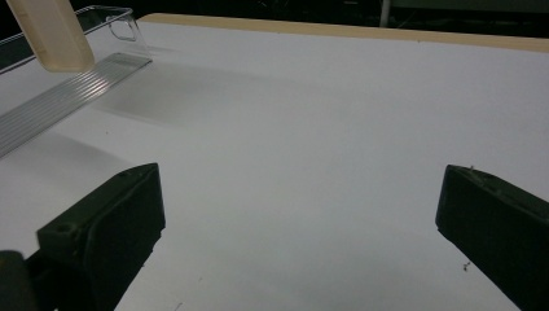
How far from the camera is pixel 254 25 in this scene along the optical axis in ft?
1.705

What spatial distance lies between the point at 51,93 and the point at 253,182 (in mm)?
344

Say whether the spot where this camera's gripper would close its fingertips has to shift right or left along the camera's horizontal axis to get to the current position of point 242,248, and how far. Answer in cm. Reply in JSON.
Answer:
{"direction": "left", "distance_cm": 3.0}

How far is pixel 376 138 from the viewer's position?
247mm

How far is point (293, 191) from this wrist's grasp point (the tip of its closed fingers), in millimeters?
108

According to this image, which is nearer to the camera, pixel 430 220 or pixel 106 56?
pixel 430 220

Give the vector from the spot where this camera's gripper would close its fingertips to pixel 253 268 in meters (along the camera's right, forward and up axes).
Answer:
(-0.022, 0.067, -0.066)

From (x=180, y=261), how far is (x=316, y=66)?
0.266 m

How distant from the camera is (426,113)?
261 millimetres

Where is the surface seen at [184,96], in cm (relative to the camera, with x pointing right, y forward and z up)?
(-10.8, 33.8, 7.0)

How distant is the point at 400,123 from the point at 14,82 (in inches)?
21.46

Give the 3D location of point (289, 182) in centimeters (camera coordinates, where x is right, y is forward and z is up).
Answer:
(1.2, 22.5, -2.2)

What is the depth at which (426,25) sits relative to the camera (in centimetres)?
167.9

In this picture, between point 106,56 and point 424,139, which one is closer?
point 424,139

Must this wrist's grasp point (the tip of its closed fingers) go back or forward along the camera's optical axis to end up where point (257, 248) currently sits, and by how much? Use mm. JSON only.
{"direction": "forward", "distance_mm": 77}

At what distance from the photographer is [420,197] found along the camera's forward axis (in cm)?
20.0

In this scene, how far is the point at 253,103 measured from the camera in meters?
0.309

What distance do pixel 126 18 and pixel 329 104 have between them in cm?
30.3

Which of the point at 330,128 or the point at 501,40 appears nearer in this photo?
the point at 330,128

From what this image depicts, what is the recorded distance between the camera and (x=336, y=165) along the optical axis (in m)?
0.231

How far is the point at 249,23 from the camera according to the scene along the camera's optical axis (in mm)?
531

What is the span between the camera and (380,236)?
0.603ft

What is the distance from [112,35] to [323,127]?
14.65 inches

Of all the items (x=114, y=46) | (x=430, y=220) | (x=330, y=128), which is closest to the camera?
(x=430, y=220)

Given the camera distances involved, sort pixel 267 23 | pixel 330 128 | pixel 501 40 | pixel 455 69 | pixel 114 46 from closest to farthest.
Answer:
pixel 330 128, pixel 455 69, pixel 501 40, pixel 114 46, pixel 267 23

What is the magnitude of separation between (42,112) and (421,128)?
0.435 m

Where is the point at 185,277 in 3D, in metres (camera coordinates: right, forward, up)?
(-0.057, 0.180, -0.079)
